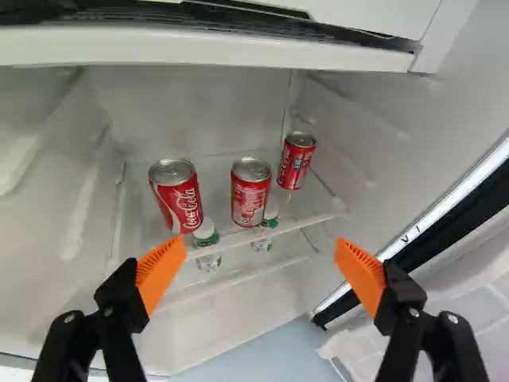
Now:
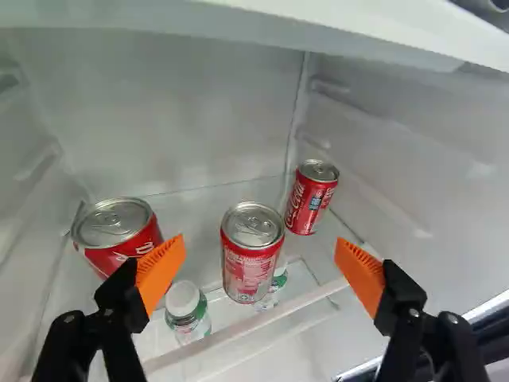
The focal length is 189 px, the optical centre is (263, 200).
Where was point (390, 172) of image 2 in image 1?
[352, 140]
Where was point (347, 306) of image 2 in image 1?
[324, 249]
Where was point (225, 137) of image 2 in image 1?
[231, 113]
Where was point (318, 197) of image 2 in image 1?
[300, 159]
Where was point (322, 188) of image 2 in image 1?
[303, 151]
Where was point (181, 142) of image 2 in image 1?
[197, 117]
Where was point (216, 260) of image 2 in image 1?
[224, 215]
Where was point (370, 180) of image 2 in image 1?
[340, 147]
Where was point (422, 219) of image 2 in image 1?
[370, 173]
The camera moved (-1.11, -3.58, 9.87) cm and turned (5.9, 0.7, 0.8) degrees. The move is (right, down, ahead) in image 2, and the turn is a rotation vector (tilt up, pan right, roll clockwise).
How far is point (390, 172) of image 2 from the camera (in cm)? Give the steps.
In image 1: (352, 140)
Lens distortion: small
Corrected for the turn = (352, 140) rotated by (-5.9, -0.7, -0.8) degrees = (346, 160)
Parallax in x = 346 - 390 = -44 px
Pixels from centre = 346 - 263 = 83 px
Depth = (focal length * move right - pixels from centre * move ahead) / parallax = (189 * (-1.11) - 83 * 9.87) / (-44) = (-209.79 - 819.21) / (-44) = -1029 / (-44) = 23.4 cm
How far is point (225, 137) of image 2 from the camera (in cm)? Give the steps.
In image 1: (231, 113)
Lens distortion: small
Corrected for the turn = (231, 113) rotated by (-5.9, -0.7, -0.8) degrees = (229, 136)
Parallax in x = 229 - 225 = 4 px, too small to triangulate
Estimated depth: about 33.4 cm
